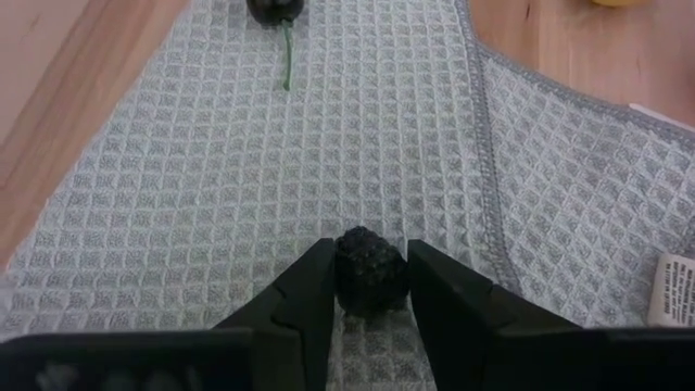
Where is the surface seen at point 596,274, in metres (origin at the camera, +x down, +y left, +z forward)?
(0.026, -0.081, 0.114)

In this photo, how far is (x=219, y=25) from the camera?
0.15 meters

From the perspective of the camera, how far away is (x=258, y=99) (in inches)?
5.40

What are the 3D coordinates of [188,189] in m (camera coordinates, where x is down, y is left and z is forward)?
(-0.002, 0.055, 0.123)

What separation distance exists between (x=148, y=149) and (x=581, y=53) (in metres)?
0.18

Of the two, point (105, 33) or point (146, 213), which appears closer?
point (146, 213)

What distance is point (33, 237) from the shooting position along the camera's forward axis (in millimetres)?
114

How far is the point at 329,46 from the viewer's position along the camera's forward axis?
14.7 centimetres

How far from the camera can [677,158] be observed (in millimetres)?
126

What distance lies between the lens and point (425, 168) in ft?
0.41

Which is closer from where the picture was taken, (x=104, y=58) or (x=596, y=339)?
(x=596, y=339)

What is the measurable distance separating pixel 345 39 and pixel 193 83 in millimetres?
64

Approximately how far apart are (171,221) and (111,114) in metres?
0.06

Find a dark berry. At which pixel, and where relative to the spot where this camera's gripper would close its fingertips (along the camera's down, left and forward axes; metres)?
[369,273], offset (0.003, 0.004, -0.012)

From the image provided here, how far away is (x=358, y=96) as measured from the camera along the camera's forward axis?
13.8cm

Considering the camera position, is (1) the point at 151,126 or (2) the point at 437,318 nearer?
(2) the point at 437,318

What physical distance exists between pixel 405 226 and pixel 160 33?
0.454ft

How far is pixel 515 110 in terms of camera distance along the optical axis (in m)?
0.14
